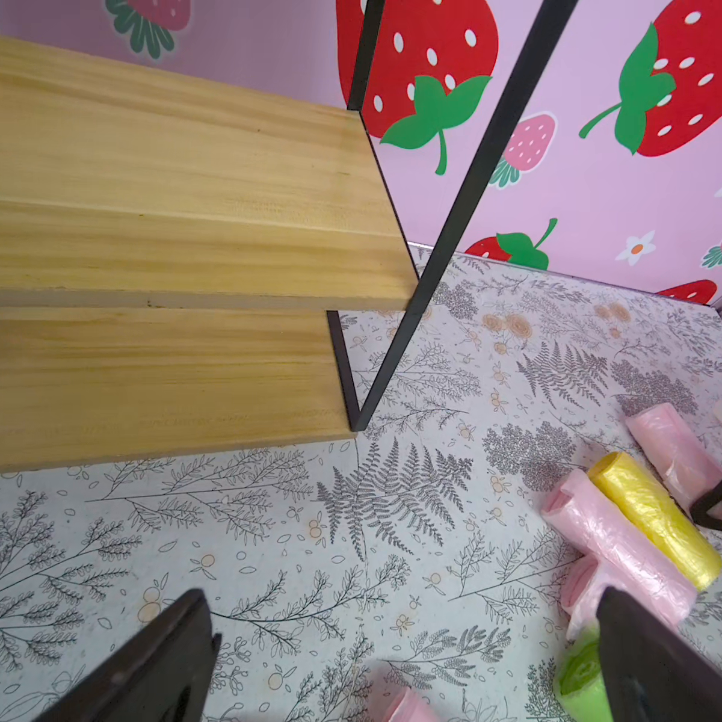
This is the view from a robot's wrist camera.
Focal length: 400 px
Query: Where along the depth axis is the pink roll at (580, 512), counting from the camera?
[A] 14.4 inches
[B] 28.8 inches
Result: [A] 14.4 inches
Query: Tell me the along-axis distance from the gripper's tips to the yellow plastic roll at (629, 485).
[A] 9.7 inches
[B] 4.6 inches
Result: [A] 9.7 inches
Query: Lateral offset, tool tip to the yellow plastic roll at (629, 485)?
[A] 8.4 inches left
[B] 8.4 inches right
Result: [B] 8.4 inches right
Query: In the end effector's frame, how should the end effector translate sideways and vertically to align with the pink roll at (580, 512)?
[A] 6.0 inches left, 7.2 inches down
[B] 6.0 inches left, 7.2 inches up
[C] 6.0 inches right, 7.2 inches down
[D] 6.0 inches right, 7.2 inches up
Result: [C] 6.0 inches right, 7.2 inches down
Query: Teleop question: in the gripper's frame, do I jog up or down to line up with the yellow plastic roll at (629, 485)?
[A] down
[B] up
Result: [A] down
